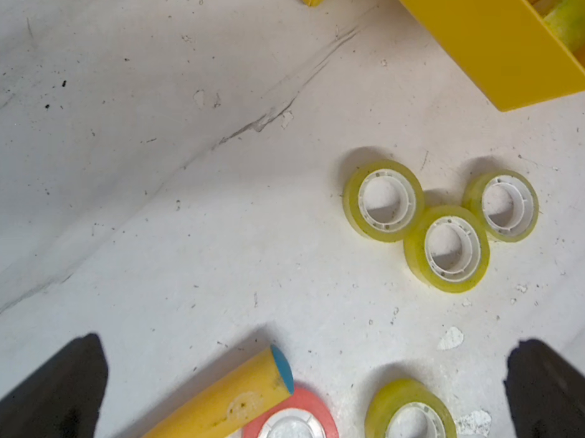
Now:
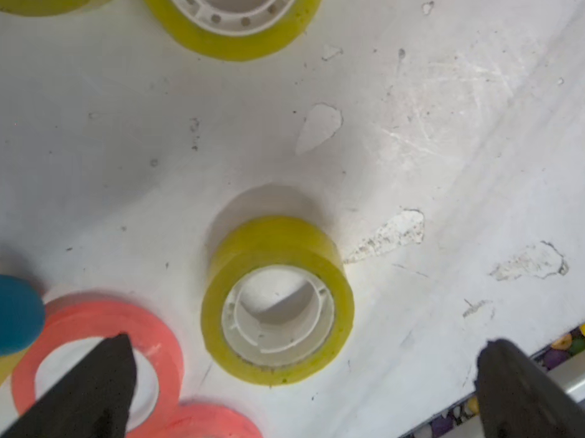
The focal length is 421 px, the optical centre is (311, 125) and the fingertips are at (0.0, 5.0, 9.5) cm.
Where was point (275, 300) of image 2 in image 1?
out of view
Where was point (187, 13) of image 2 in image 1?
[427, 260]
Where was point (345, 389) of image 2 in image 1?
out of view
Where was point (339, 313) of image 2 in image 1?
out of view
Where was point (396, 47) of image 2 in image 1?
[496, 314]
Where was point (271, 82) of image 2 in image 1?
[437, 305]
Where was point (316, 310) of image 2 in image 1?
out of view
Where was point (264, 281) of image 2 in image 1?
[402, 420]
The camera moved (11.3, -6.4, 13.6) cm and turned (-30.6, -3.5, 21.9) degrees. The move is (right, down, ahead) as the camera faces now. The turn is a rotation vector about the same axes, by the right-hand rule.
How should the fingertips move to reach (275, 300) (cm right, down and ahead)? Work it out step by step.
Match in image 1: out of view, so can't triangulate
Estimated depth ≈ 15.0 cm
Right of the camera ≈ -1.3 cm
Down from the camera ≈ 5.9 cm
Offset = (right, down, depth) - fingertips = (-1.3, 5.9, 15.0) - (0.0, 5.0, 9.5) = (-1.3, 0.9, 5.5) cm
Between the fingers? no
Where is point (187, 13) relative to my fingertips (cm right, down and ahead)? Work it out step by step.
Match in image 1: (427, 260)
Lens distortion: small
Without the rotation = (427, 260) rotated by (30.6, 3.5, -21.9) degrees = (455, -25)
Shift in x = 455 - 187 = 268 px
Pixels from centre = 455 - 311 = 144 px
Depth = (focal length × move right - pixels from centre × move ahead) / shift = (421 × 11.3 - 144 × 13.6) / 268 = (4757.3 - 1958.4) / 268 = 2798.9 / 268 = 10.4 cm
Right of the camera ≈ -3.1 cm
Down from the camera ≈ -2.6 cm
Offset = (right, down, depth) - fingertips = (-3.1, -2.6, 10.4) - (0.0, 5.0, 9.5) = (-3.1, -7.6, 0.9) cm
Between the fingers? no
